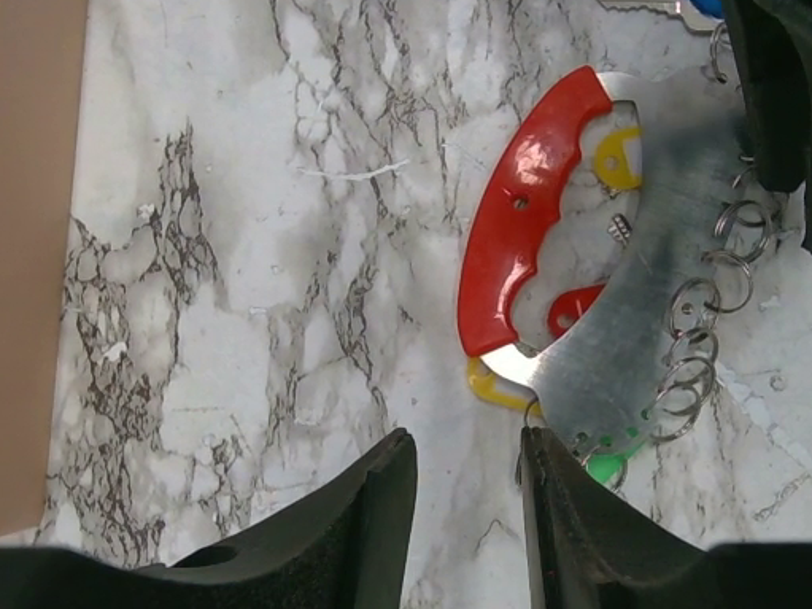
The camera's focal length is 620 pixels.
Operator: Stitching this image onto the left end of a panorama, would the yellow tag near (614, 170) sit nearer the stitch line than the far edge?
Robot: yes
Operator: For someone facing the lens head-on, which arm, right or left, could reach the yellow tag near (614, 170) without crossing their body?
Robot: left
